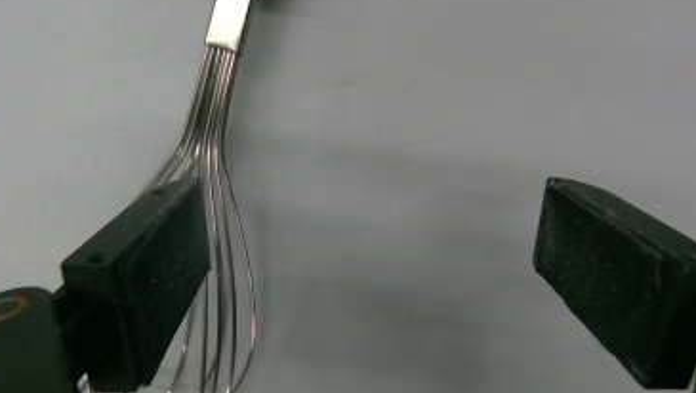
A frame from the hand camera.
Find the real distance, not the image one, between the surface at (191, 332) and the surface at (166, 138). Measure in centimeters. 6.7 centimeters
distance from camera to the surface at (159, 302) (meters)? 0.073 meters
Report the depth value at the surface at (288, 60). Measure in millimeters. 128 millimeters
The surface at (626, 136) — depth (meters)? 0.126 meters
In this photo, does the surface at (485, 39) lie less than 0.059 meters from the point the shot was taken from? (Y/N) N
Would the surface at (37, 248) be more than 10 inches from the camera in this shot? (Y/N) N
